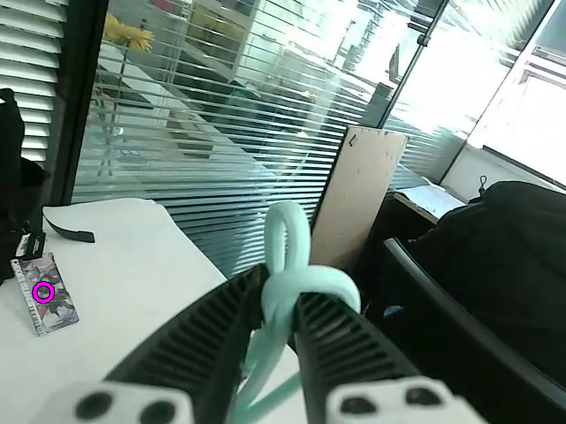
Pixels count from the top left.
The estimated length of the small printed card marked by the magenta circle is 9 centimetres.
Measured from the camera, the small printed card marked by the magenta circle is 51 centimetres away.
